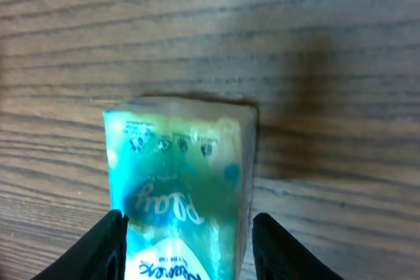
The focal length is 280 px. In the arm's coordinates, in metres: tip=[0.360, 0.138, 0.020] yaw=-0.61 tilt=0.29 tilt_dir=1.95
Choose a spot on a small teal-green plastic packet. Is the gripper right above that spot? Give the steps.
Small teal-green plastic packet: at (181, 195)
Going straight down, the gripper lands at: (196, 226)
Offset right in the picture ≈ -0.003 m
Offset up in the picture ≈ 0.015 m
Picture right, in the arm's axes = (cos(yaw), sin(yaw)) = (cos(-0.61), sin(-0.61)) = (0.820, -0.573)
Picture up, in the arm's axes = (-sin(yaw), cos(yaw)) = (0.573, 0.820)
Move = offset right · picture right + offset up · picture up = -0.003 · (0.820, -0.573) + 0.015 · (0.573, 0.820) = (0.006, 0.014) m
Goal = tip + move = (0.360, 0.138) + (0.006, 0.014) = (0.366, 0.152) m
Distance to move = √(0.006² + 0.014²) = 0.015 m
Lined up (within 0.02 m)? 0.015 < 0.02, so yes
